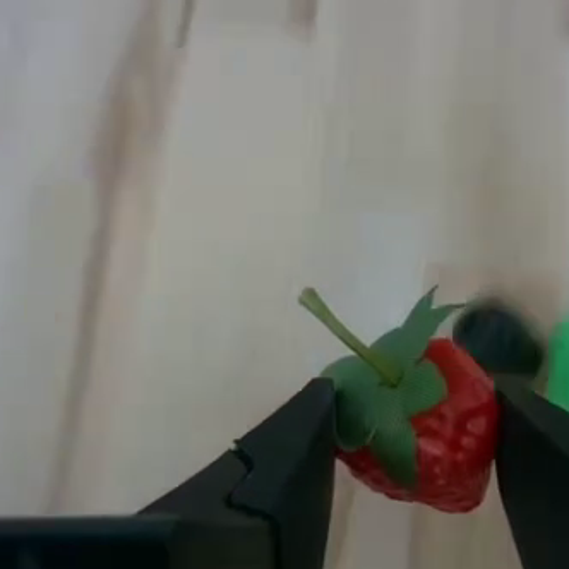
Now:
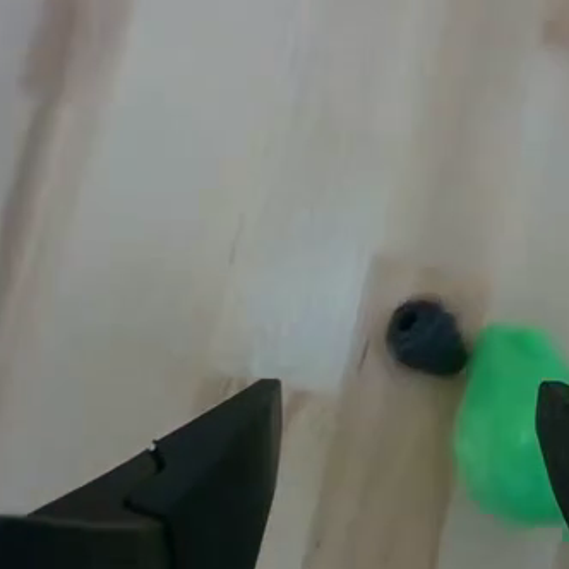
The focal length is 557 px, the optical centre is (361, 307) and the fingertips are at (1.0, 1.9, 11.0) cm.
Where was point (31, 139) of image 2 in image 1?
[98, 216]
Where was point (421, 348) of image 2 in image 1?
[490, 348]
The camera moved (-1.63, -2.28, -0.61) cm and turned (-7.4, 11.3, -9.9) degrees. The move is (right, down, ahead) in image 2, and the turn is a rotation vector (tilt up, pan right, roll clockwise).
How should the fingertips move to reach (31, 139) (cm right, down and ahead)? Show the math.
Same point in image 1: (98, 216)
Lens distortion: small
Corrected for the turn = (98, 216) rotated by (7.4, -11.3, 9.9) degrees = (-35, 61)
Disparity in y = 61 - 139 = -78 px
Pixels from centre = 61 - 307 = -246 px
Depth = (focal length * move down - pixels from centre * move ahead) / disparity = (557 * (-2.28) - (-246) * (-0.61)) / (-78) = (-1269.96 - 150.06) / (-78) = -1420.02 / (-78) = 18.2 cm
Right of the camera ~ -10.9 cm
Down from the camera ~ -5.6 cm
Offset = (right, down, depth) - fingertips = (-10.9, -5.6, 18.2) - (1.0, 1.9, 11.0) = (-11.9, -7.5, 7.2) cm
Between the fingers? no
